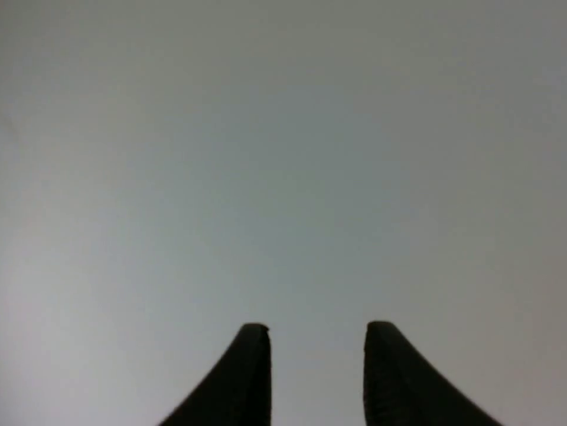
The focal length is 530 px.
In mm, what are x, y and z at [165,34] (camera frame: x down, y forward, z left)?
(-123, 376, 81)

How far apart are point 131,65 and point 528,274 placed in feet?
1.006

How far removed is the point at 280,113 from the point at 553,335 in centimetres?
23.5

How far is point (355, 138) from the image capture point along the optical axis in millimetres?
356

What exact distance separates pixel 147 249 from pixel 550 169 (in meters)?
0.286

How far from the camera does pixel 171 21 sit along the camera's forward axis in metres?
0.373

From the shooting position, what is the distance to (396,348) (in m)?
0.100

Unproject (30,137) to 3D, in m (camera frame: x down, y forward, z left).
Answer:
(-0.057, 0.414, 0.191)

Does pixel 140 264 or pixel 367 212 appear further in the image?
pixel 140 264

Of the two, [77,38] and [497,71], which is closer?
[497,71]

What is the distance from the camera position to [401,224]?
1.179ft

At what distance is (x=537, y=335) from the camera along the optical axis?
1.160ft

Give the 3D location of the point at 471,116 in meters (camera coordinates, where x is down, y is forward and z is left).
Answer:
(-0.061, 0.337, -0.118)

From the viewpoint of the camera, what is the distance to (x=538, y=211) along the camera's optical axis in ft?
1.113

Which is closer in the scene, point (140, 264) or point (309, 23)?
point (309, 23)

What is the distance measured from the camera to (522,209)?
1.119 ft

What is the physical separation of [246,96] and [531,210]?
202 mm

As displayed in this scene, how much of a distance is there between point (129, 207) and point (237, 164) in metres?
0.092

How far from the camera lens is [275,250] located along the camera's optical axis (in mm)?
384

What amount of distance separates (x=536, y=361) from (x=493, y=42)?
21.1cm

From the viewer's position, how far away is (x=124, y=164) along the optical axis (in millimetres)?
400
